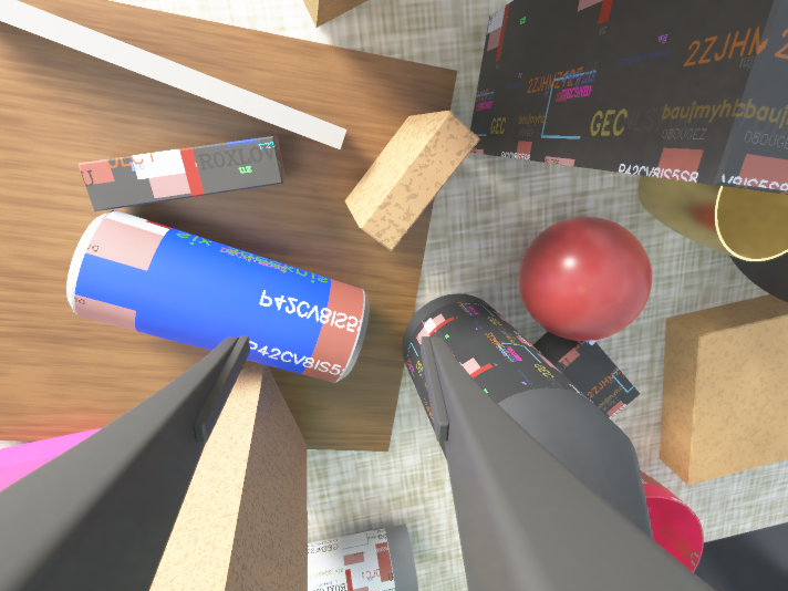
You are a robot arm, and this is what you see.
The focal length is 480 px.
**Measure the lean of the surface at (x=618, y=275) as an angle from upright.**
Around 68°.

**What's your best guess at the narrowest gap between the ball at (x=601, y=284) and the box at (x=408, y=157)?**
Around 7.5 cm.

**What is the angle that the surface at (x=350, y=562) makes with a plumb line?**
Around 28°.

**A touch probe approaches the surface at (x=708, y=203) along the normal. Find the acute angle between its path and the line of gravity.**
Around 89°.

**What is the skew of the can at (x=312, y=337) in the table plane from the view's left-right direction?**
Around 22°.

